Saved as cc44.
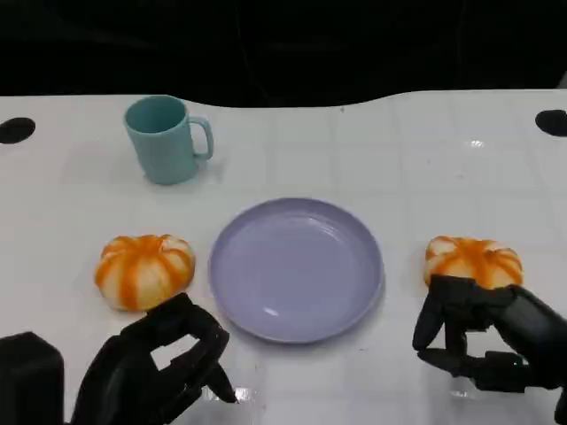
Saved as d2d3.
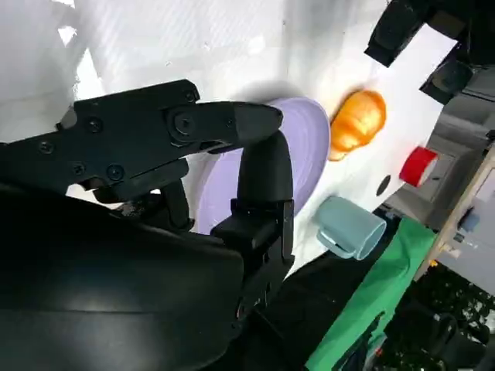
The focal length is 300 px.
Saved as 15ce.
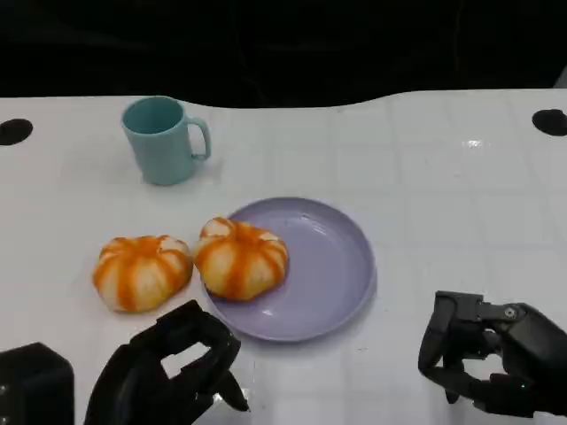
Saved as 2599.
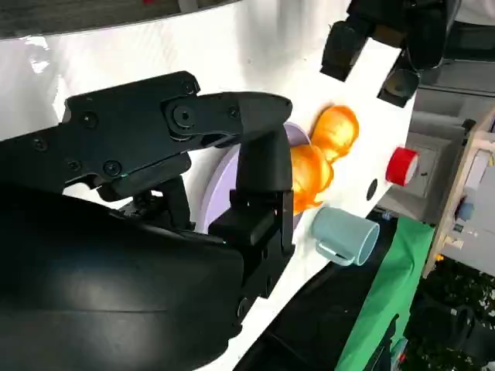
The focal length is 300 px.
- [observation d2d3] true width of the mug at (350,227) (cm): 11.4
